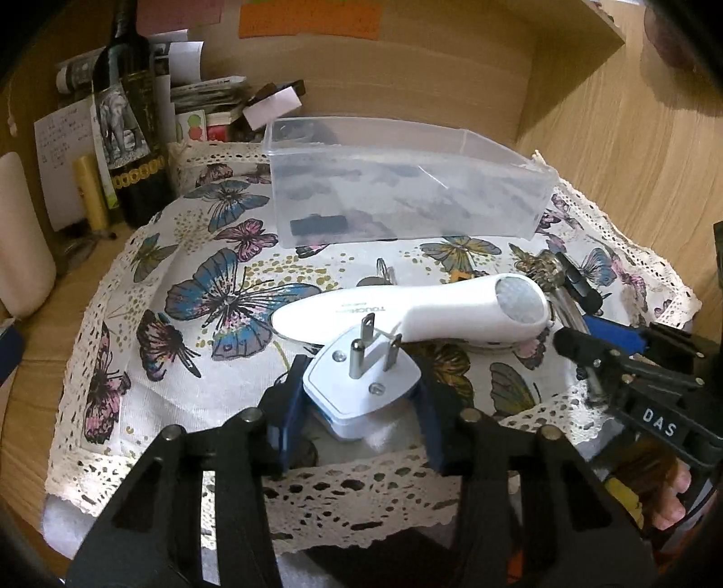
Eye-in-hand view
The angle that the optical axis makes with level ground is 43°.
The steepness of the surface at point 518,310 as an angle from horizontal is 18°.
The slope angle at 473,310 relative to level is 36°.
